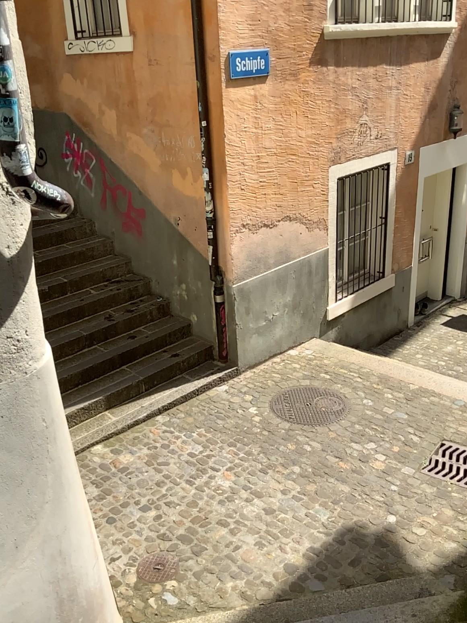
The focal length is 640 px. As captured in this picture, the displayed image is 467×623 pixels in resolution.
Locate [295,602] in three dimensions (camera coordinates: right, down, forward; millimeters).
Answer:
(341, 1591, 3486)

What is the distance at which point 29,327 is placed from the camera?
2.02m

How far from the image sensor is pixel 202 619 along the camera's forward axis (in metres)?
3.42

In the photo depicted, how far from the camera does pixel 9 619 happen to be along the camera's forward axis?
208 cm

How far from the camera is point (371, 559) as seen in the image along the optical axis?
388cm

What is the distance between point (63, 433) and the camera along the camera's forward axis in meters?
2.23

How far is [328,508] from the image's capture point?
4.50m

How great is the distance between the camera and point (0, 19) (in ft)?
5.14

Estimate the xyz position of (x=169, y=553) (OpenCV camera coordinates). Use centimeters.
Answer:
(-41, 153, 404)

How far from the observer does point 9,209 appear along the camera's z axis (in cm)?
179

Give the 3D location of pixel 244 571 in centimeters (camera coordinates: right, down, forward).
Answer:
(7, 158, 386)

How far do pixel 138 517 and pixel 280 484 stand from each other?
1.11 meters

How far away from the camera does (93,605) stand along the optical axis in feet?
8.49

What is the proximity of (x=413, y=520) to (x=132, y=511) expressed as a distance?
1941mm

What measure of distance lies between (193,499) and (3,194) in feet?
11.0
